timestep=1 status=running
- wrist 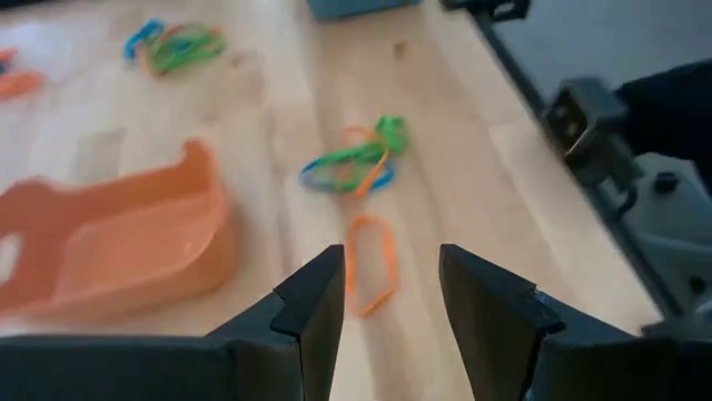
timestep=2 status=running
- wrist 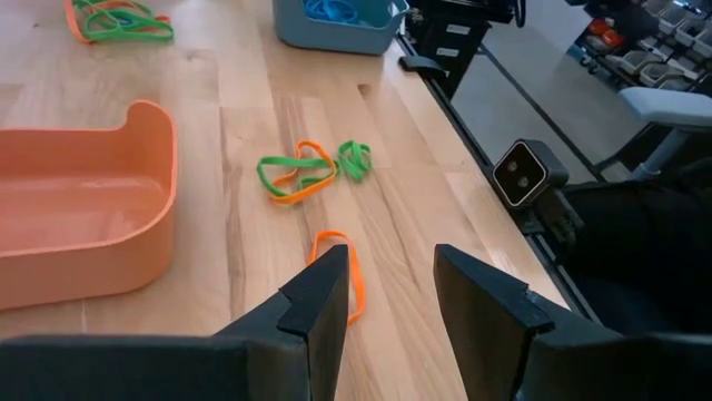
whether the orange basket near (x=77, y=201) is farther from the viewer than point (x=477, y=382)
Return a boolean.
true
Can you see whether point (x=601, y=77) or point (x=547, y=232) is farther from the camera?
point (x=601, y=77)
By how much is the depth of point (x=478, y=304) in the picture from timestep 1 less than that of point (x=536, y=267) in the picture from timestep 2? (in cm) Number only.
20.0
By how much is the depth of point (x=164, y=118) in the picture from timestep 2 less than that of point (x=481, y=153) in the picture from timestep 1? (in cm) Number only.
9.6
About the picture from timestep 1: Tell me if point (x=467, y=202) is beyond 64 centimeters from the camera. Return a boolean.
false
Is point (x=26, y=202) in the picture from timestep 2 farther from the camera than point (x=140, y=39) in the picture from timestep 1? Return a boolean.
false
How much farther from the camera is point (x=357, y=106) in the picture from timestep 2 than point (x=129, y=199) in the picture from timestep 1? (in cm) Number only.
8.1
